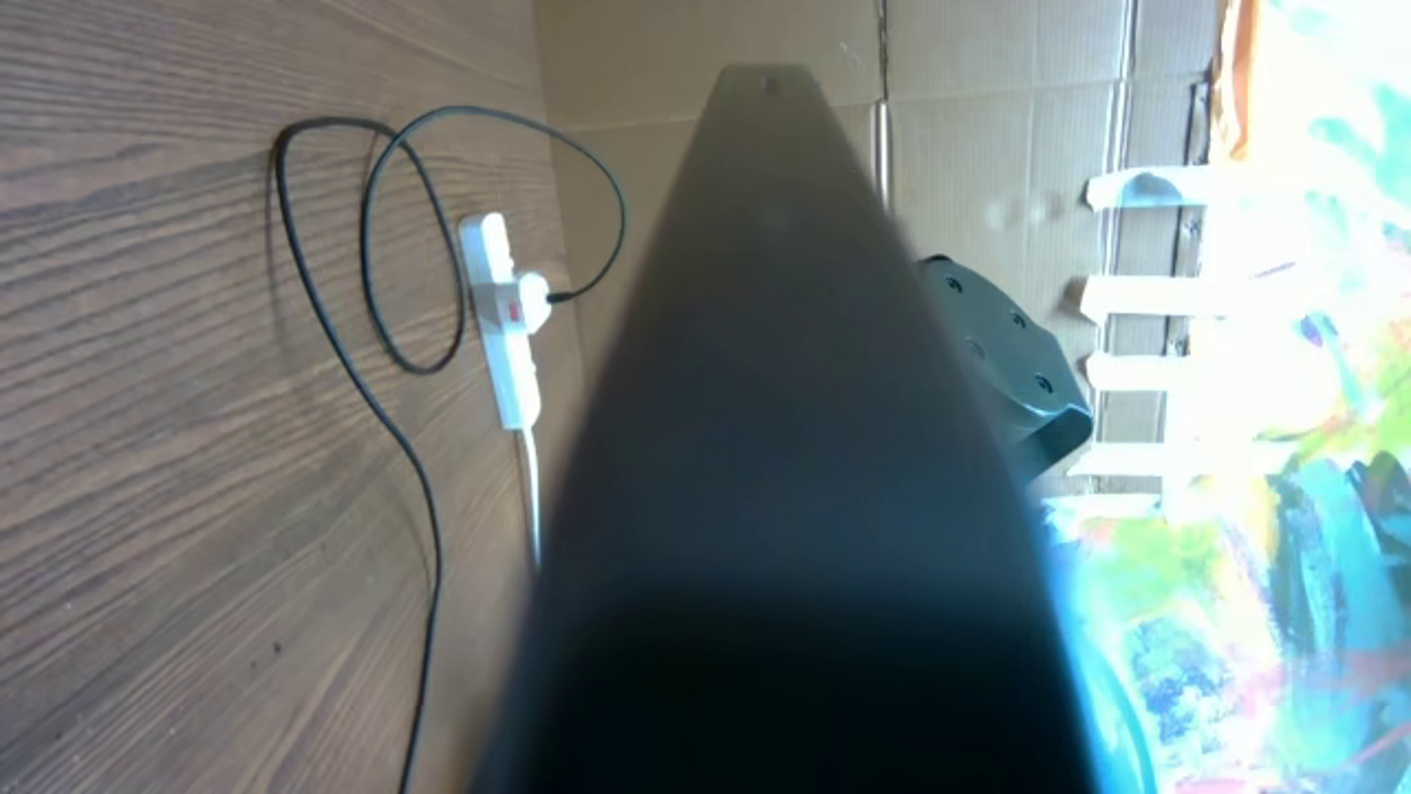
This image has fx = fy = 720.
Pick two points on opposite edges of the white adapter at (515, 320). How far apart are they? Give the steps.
Physical size ~ 20.7 cm
Edge pixels: (493, 212), (536, 417)
Size in pixels = sqrt((536 - 493)**2 + (417 - 212)**2) = 209 px
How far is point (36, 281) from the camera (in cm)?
25.4
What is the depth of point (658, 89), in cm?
94.0
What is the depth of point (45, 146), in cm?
26.0
